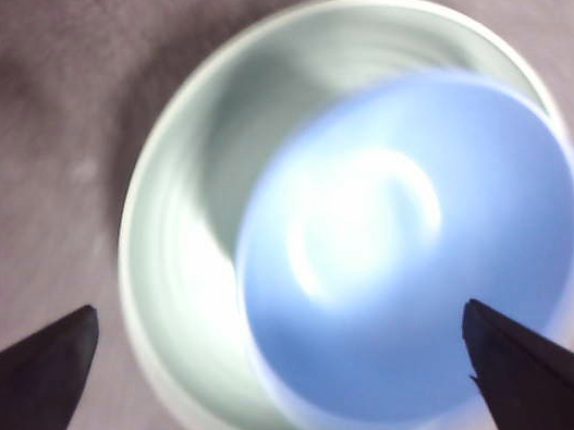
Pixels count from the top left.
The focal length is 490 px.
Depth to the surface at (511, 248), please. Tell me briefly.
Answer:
From the lens, the surface at (511, 248) is about 20.9 centimeters away.
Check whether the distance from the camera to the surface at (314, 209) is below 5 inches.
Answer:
No.
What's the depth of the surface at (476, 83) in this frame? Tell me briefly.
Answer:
The surface at (476, 83) sits 16.3 centimeters from the camera.
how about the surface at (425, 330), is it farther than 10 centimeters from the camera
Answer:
Yes.
